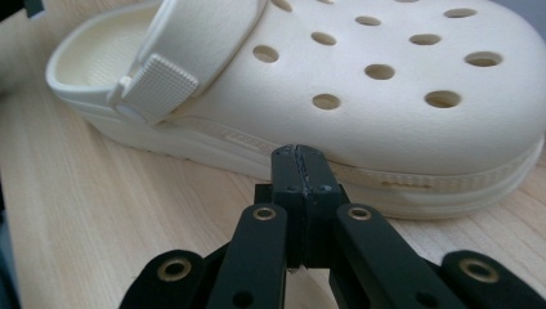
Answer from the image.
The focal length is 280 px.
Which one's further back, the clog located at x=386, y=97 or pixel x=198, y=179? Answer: pixel x=198, y=179
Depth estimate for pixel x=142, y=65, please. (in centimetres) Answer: 9.6 cm
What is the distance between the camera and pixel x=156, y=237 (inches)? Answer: 6.2 in
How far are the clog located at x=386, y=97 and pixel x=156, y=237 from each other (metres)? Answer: 0.140 m
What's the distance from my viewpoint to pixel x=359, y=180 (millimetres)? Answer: 112 mm
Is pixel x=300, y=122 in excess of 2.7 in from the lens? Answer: yes
